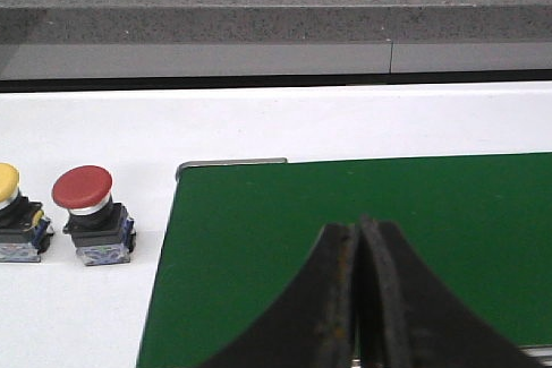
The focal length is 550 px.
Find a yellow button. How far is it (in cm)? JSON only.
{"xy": [5, 184], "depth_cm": 38.5}
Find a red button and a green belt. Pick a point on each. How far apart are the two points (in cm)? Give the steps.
Red button: at (86, 191), depth ≈ 37.9 cm
Green belt: at (446, 247), depth ≈ 35.5 cm
Difference across the image ≈ 24.2 cm
Depth difference = 37.9 - 35.5 = 2.4 cm
Distance = √(difference across the image² + depth difference²) = √(24.2² + 2.4²) = 24.3 cm
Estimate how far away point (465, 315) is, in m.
0.080
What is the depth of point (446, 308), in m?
0.082
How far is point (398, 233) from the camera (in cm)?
11.0
